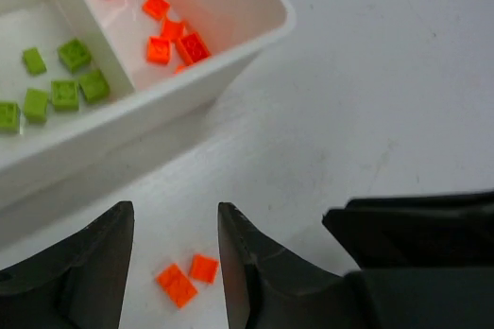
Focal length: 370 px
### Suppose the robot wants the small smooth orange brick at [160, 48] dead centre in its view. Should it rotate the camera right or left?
left

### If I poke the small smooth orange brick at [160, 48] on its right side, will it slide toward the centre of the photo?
no

